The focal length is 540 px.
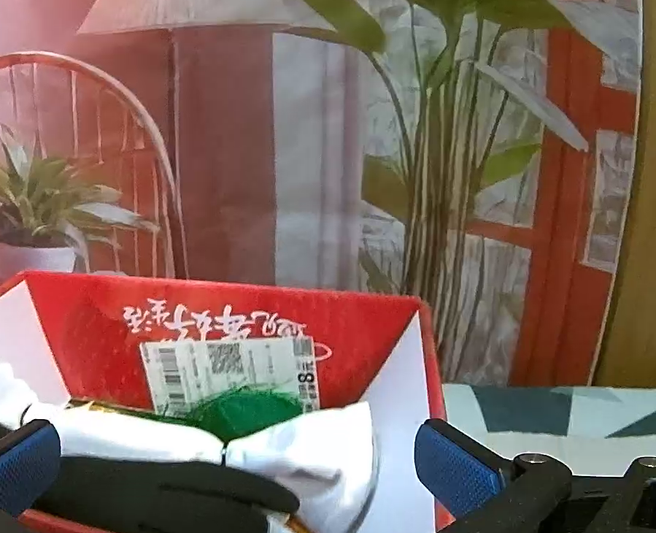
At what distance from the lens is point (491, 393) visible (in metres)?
0.500

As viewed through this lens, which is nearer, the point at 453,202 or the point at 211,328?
the point at 211,328

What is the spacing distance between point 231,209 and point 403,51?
25.4 cm

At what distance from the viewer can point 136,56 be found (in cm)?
54.3

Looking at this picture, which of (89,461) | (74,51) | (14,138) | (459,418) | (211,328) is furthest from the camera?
(14,138)

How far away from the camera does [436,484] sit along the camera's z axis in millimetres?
123

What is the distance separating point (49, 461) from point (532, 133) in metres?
0.534

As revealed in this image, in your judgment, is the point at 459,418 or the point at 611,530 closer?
the point at 611,530

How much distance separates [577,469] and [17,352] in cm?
44.5

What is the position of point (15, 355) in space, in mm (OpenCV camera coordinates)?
(-231, 65, 354)

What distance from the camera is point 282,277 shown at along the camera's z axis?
24.56 inches

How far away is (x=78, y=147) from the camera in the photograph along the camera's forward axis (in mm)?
587

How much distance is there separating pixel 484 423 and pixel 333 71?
36.5 cm

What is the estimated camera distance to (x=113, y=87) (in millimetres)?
558

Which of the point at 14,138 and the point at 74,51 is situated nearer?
the point at 74,51

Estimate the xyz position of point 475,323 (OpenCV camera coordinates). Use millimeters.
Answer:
(168, 63, 600)

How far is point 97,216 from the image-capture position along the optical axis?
618 millimetres

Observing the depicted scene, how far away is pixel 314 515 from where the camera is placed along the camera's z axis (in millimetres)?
243

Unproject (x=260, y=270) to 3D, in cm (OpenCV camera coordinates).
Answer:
(-7.8, 0.5, 62.5)

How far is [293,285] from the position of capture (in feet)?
2.053

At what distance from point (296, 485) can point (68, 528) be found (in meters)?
0.121

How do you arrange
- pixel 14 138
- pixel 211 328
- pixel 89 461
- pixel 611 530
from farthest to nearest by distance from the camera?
pixel 14 138 > pixel 211 328 > pixel 89 461 > pixel 611 530

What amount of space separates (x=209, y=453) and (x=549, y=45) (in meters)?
0.490
